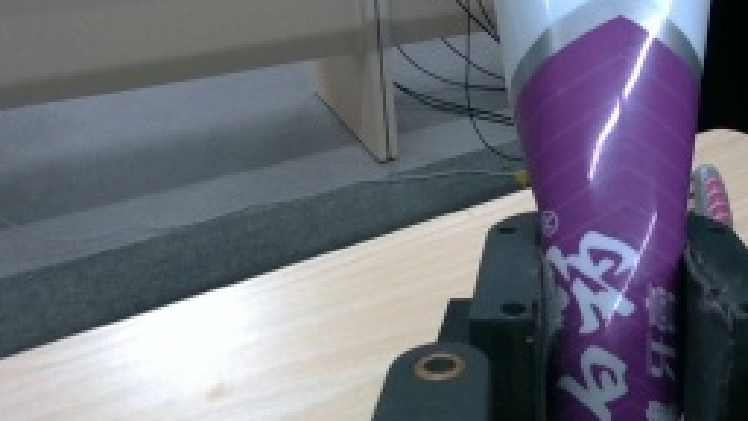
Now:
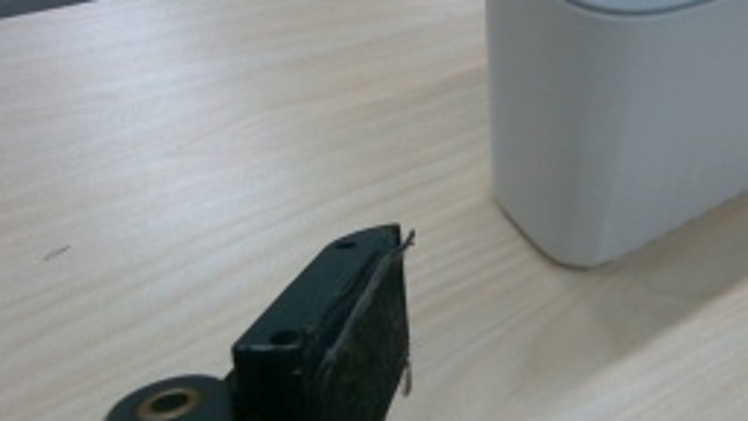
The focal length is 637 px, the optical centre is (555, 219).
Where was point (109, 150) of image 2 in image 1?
out of view
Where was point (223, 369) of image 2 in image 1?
out of view
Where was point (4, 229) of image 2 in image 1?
out of view
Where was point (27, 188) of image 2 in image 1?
out of view
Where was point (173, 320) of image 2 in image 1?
out of view
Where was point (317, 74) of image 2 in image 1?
out of view
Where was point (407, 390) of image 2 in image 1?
out of view
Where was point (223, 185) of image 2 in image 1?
out of view
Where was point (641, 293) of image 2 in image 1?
out of view
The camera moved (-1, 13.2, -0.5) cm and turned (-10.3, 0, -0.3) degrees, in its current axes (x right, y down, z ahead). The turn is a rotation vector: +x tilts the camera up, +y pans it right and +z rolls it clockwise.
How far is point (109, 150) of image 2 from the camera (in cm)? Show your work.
Same point in image 1: out of view, so can't triangulate
Depth by eye ~ 27.8 cm
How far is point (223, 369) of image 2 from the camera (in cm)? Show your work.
Same point in image 1: out of view, so can't triangulate
Depth by eye ~ 20.7 cm
